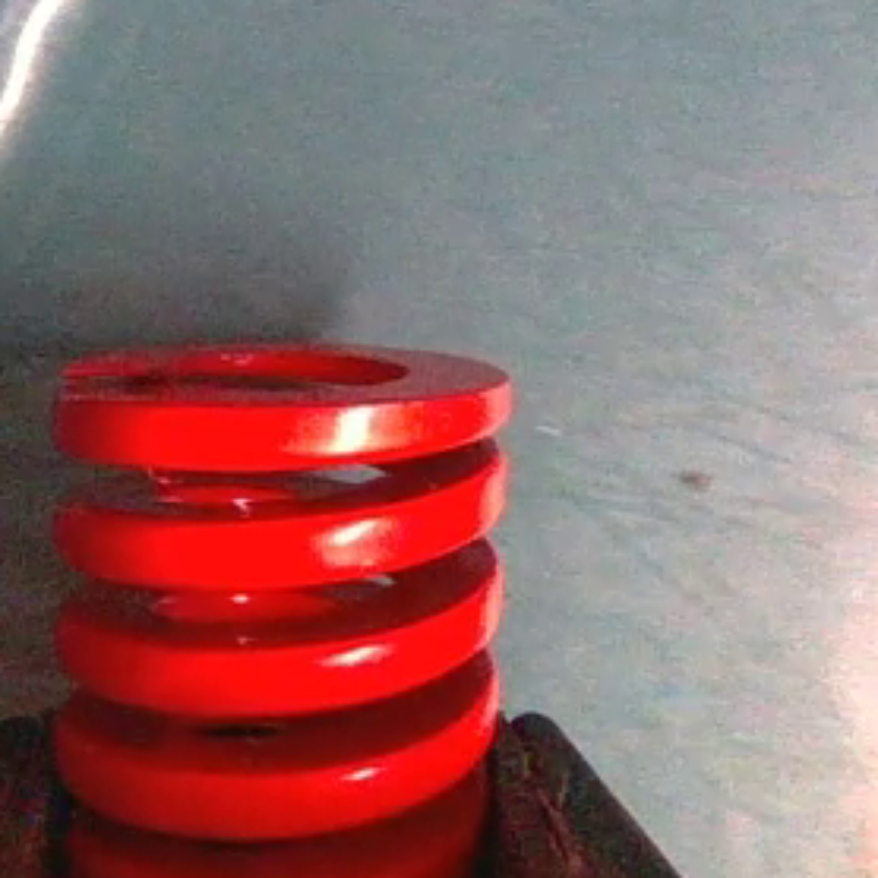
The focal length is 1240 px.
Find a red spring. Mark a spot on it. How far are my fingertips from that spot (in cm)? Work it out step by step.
Where the fingertips would meet: at (277, 773), depth ≈ 9.5 cm
Red spring: at (279, 721), depth ≈ 7.4 cm
Ahead = object depth - fingertip depth = 7.4 - 9.5 = -2.1 cm
Right of the fingertips ≈ 0.0 cm
Down from the fingertips ≈ -1.1 cm
Distance = √(ahead² + right² + down²) = √((-2.1)² + 0.0² + (-1.1)²) = 2.4 cm
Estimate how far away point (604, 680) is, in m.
0.10
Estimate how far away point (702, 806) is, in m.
0.10
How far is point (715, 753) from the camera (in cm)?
10.1
